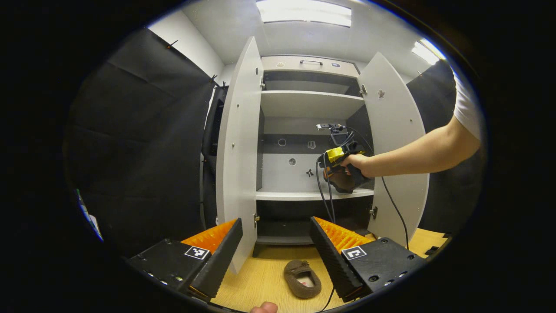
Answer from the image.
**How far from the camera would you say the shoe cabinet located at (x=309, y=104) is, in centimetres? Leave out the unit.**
60.3

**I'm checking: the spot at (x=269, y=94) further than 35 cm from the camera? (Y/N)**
Y

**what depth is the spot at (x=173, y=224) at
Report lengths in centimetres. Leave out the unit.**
61.2

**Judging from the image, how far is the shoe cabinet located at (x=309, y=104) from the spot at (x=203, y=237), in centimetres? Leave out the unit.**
66.9

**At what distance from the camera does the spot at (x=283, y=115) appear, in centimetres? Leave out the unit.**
75.4

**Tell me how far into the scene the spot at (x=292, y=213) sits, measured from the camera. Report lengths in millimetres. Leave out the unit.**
651

